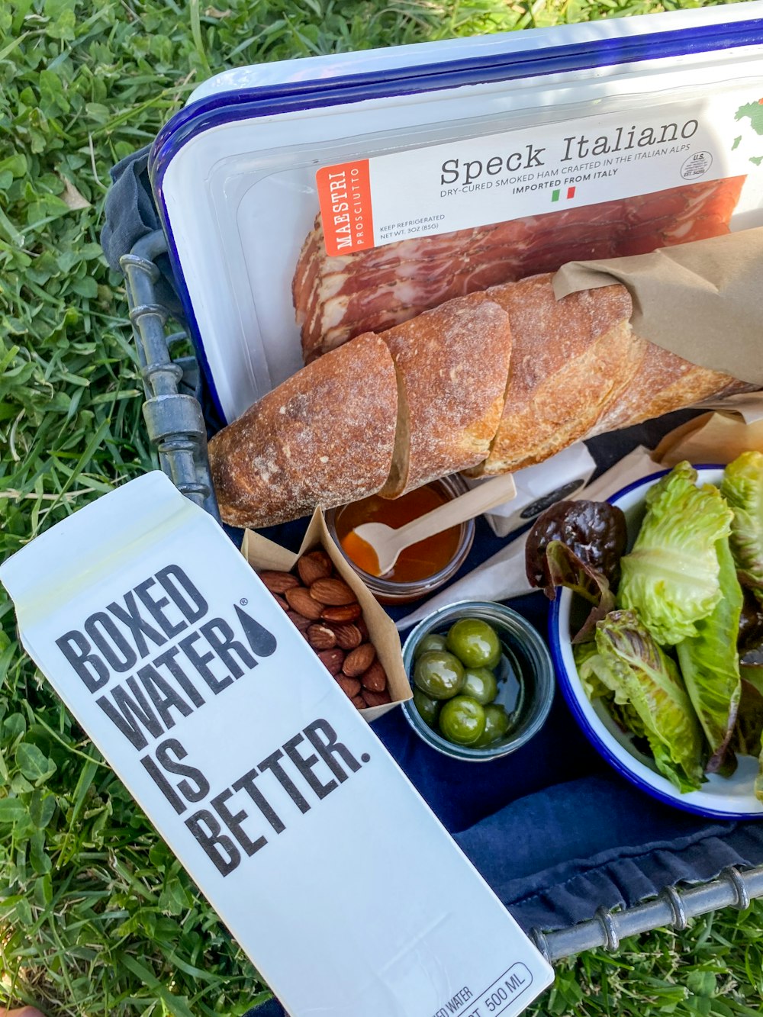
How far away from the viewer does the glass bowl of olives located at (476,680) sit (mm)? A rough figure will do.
470 millimetres

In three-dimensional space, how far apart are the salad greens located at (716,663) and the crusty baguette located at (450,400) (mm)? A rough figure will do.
166 millimetres

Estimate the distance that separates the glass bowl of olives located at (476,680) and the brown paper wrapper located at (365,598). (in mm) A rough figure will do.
79 millimetres

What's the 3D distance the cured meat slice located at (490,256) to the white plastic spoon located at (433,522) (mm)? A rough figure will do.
132 millimetres

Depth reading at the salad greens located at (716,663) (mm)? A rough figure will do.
434 millimetres

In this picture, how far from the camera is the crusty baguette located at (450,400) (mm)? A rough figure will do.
441 millimetres

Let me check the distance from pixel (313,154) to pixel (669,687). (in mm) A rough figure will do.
275 millimetres

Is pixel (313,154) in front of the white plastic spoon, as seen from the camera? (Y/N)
Y

